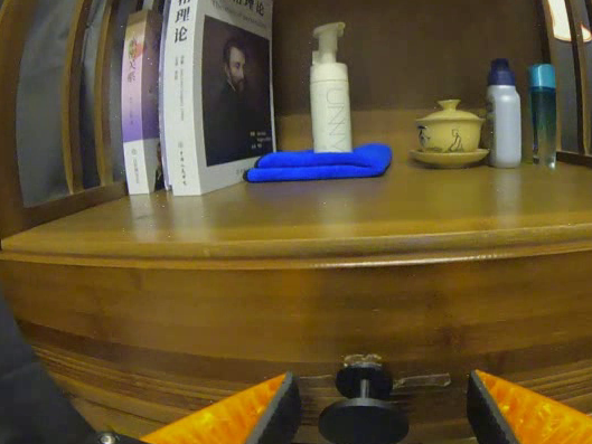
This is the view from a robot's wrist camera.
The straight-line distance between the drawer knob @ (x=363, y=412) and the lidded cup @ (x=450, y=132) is 32 centimeters.
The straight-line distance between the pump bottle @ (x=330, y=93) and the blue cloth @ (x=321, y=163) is 10 centimeters.
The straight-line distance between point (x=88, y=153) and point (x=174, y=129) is 10 centimeters.
